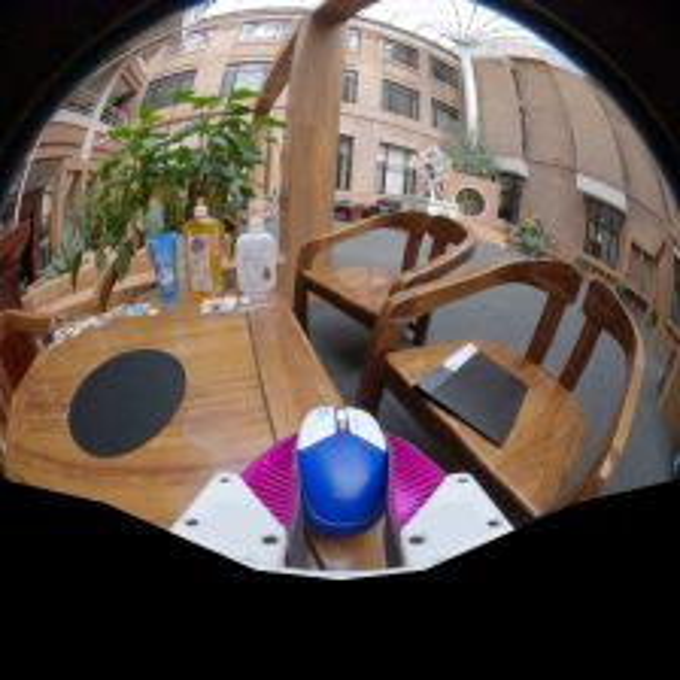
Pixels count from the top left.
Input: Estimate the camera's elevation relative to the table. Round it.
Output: approximately 0.21 m
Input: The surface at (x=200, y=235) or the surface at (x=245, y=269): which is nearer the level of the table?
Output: the surface at (x=245, y=269)
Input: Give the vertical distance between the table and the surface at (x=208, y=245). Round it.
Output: approximately 0.12 m
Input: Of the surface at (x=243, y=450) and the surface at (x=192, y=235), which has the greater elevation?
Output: the surface at (x=192, y=235)
